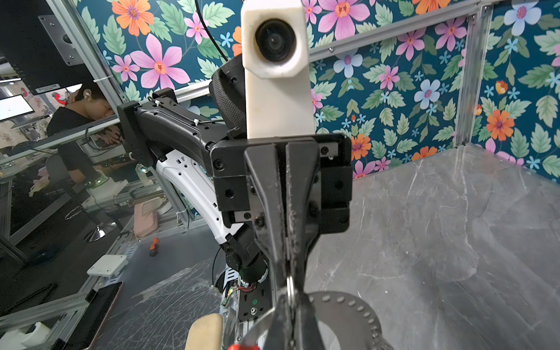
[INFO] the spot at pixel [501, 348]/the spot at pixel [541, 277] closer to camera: The spot at pixel [501, 348]
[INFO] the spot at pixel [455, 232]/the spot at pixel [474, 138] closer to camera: The spot at pixel [455, 232]
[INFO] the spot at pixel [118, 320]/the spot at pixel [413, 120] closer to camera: The spot at pixel [118, 320]
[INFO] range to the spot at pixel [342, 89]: 68.8 centimeters
